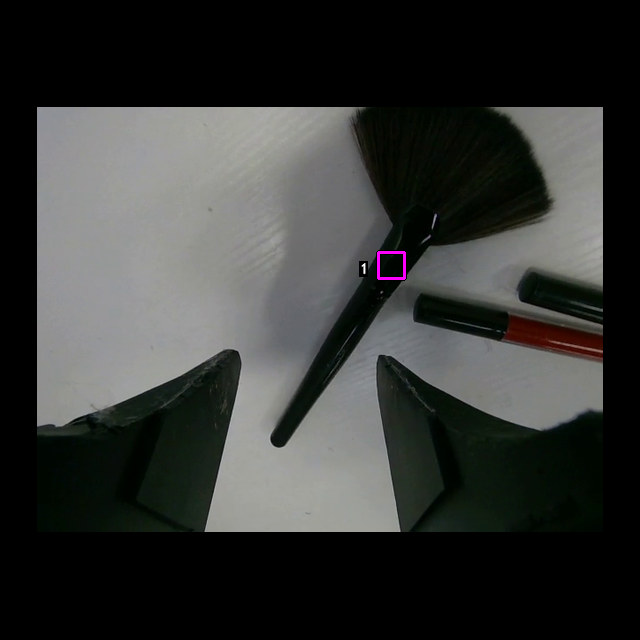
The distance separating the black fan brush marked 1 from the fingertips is 5 centimetres.
